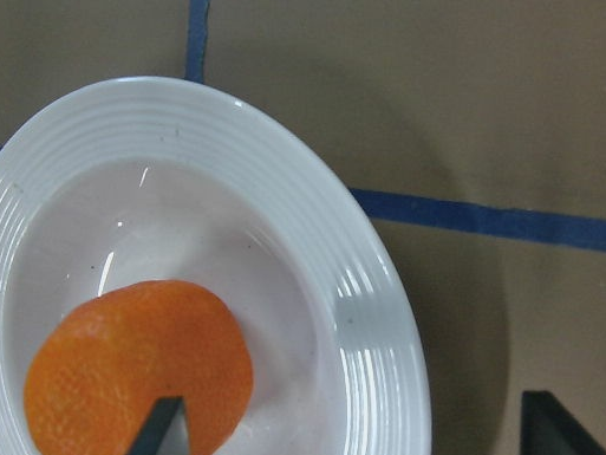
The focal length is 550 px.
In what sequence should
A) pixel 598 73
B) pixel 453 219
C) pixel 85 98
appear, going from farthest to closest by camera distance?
1. pixel 85 98
2. pixel 453 219
3. pixel 598 73

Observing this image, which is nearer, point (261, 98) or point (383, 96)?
point (383, 96)

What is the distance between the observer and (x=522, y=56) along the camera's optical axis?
0.169 meters

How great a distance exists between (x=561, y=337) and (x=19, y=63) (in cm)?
26.8

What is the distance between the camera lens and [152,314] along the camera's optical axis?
0.187m

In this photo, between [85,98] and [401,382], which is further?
[85,98]

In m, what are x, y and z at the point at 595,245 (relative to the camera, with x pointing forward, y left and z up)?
(0.165, -0.088, -0.005)

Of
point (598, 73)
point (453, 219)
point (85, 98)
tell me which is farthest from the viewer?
point (85, 98)

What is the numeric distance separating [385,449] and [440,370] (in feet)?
0.109

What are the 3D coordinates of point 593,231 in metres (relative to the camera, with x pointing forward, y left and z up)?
(0.165, -0.088, -0.001)

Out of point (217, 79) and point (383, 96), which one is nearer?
point (383, 96)

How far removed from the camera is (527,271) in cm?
17.4

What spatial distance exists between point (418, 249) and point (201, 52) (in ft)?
0.386

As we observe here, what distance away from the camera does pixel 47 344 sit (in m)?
0.186

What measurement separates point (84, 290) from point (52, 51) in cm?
11.4

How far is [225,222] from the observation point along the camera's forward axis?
20.2 cm

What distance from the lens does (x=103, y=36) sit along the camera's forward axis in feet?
0.801

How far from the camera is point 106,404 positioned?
17.2cm

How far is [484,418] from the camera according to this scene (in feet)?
0.606

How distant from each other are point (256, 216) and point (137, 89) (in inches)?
2.52

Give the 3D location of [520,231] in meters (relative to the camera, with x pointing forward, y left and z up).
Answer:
(0.174, -0.069, -0.001)

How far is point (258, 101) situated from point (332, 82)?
0.032 m

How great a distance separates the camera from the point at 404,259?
0.191 metres
